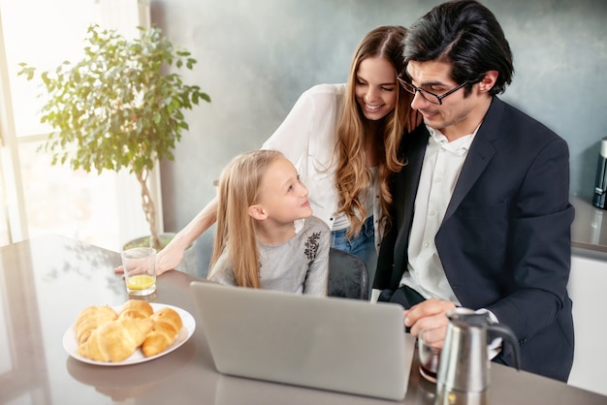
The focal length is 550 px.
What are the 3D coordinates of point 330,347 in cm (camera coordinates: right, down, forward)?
(4, 23, 88)

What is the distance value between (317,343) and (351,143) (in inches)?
42.5

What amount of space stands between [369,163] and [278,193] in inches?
17.5

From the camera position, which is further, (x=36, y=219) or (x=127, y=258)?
(x=36, y=219)

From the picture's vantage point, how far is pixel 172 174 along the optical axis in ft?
11.8

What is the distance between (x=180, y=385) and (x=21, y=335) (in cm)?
42

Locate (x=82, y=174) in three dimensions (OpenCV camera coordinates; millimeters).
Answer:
(-1380, -173, 3432)

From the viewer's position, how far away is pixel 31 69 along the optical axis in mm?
2586

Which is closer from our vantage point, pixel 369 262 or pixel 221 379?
pixel 221 379

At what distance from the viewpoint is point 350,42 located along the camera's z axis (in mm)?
2730

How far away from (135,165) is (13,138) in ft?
2.13

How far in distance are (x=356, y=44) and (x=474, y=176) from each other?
1448mm

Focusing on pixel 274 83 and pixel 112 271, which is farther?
pixel 274 83

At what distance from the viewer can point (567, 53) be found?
87.4 inches

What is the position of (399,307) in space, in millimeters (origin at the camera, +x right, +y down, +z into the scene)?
(140, 153, 796)

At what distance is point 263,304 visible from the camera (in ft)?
2.91

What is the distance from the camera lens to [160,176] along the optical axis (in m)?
3.62

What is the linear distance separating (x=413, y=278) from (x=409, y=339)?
2.05 ft

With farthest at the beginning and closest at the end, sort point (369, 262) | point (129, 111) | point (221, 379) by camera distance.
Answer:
point (129, 111), point (369, 262), point (221, 379)

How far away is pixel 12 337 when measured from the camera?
115 cm

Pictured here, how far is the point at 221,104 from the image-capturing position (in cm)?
325

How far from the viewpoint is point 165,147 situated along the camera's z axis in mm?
2834

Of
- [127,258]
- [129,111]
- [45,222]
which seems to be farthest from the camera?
[45,222]
